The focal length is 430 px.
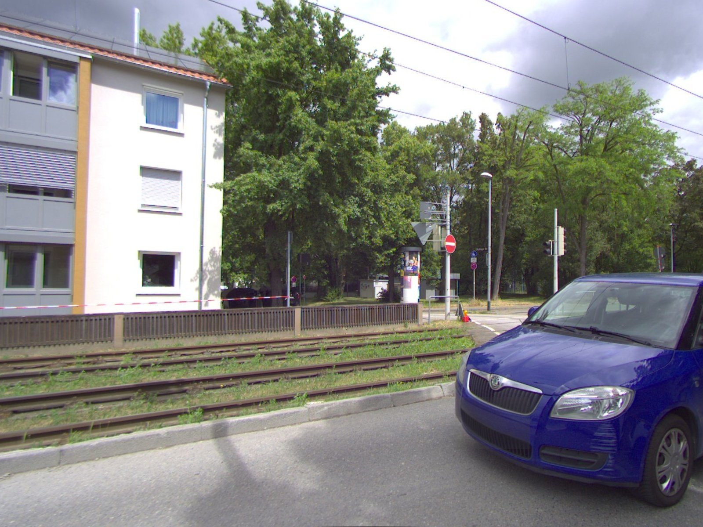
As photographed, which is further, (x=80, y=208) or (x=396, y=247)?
(x=396, y=247)

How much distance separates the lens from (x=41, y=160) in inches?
509

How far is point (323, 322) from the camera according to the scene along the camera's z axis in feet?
38.3

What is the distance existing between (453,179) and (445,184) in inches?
299

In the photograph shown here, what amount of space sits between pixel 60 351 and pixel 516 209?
34758mm

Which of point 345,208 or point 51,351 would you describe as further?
point 345,208

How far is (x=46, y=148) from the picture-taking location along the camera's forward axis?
1299 centimetres

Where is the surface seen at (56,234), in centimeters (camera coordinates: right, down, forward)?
(-858, -82, 1301)

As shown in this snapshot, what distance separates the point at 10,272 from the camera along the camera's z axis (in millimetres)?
14618

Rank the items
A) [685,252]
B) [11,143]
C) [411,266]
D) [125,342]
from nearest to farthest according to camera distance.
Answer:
[125,342] < [11,143] < [411,266] < [685,252]

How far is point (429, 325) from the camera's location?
12198 millimetres

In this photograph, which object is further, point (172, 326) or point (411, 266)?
point (411, 266)

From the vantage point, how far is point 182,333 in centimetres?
995

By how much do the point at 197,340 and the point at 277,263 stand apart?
302 inches

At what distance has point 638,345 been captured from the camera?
3.09 m

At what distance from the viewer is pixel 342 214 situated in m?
14.5

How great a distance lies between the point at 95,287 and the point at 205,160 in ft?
17.5

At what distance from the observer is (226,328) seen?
10464 millimetres

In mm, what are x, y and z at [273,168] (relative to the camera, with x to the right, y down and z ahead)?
(-2534, -2980, 14287)

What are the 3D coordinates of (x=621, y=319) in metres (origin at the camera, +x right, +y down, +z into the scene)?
(3.05, 0.61, 4.74)

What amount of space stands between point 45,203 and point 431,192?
2741cm

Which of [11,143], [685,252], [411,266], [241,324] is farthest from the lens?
[685,252]

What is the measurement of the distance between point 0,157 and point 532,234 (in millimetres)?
39822
